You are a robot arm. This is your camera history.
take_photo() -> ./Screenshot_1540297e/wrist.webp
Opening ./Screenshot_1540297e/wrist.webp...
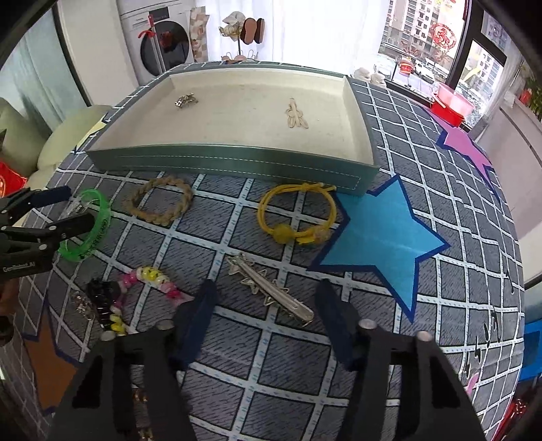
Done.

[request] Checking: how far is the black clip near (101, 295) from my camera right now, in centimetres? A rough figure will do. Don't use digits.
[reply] Ten centimetres.
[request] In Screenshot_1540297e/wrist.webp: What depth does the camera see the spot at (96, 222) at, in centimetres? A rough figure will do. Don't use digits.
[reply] Thirteen centimetres.
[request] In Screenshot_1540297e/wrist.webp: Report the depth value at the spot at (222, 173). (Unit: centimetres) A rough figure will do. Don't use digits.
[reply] Sixteen centimetres.
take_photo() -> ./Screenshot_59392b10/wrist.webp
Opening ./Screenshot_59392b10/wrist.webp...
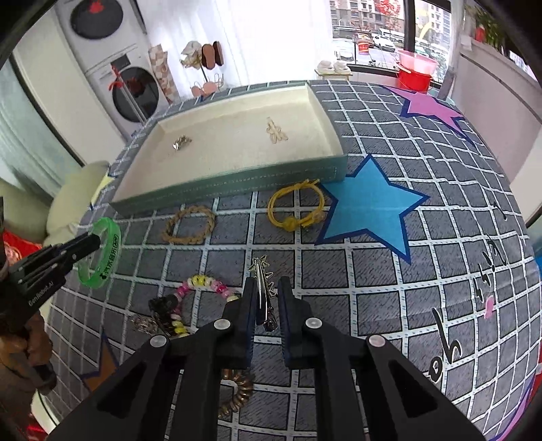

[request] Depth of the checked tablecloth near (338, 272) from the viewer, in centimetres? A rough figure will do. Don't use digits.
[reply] Sixteen centimetres.
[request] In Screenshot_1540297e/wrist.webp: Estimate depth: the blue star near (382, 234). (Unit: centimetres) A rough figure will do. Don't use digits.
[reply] Fourteen centimetres.
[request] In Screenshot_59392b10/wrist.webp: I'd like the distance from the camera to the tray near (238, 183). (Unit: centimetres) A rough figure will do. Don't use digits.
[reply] Twenty centimetres.
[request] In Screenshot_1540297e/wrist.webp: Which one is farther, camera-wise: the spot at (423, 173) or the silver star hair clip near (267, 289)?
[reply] The spot at (423, 173).
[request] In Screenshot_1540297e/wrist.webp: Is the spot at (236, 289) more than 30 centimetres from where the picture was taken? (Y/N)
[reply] N.
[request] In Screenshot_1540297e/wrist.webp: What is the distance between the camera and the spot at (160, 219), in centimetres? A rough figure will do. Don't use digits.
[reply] Fourteen centimetres.
